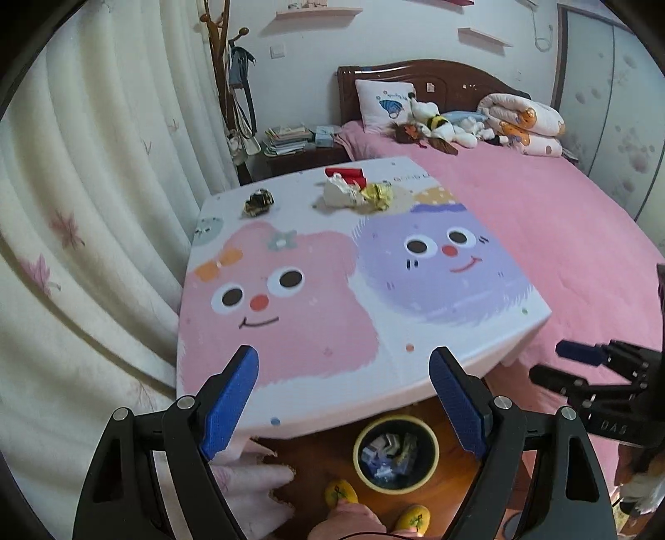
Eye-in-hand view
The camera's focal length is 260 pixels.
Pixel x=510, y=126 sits 1236 millimeters from the camera.
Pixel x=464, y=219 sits 540 millimeters from the camera.
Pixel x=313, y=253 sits 489 millimeters from the camera.
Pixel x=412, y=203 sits 581 millimeters from the camera.
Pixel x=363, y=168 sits 715 millimeters from the camera.
